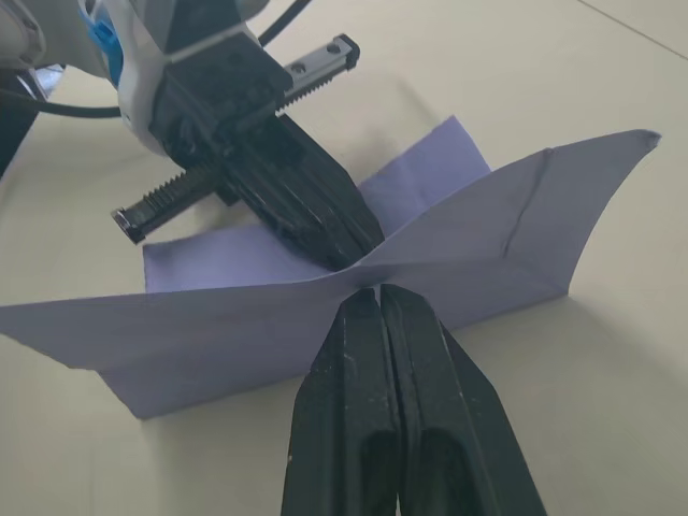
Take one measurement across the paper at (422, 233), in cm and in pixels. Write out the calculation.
True size ≈ 14.1 cm
Endpoints: (43, 352), (632, 168)
Size in pixels = √((632 - 43)² + (352 - 168)²) = 617 px
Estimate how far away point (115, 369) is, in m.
0.112
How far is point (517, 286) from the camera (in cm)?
14.1
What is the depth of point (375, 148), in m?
0.225
